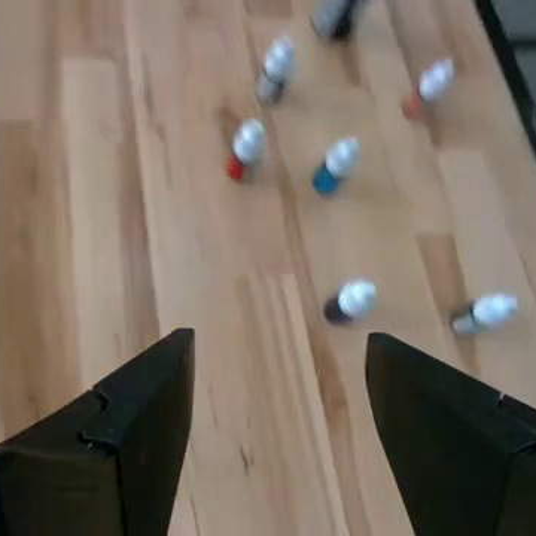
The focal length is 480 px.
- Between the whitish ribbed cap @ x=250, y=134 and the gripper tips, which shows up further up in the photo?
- The whitish ribbed cap @ x=250, y=134 is further up in the photo.
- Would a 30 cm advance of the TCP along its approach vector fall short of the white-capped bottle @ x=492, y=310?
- no
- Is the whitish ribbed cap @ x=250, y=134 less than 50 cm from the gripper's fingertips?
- yes
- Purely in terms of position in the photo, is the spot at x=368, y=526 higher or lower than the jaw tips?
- In the photo, the spot at x=368, y=526 appears lower than the jaw tips.
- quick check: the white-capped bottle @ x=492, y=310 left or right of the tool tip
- Looks like right.
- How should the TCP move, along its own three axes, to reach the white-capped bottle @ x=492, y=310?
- It's 13.5 cm right, 6.3 cm down and 16.3 cm forward in the gripper's frame.
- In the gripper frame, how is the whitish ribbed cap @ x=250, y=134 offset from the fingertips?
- The TCP reaches the whitish ribbed cap @ x=250, y=134 after a tool-frame translation of 0.8 cm left, 3.5 cm up and 19.4 cm forward.
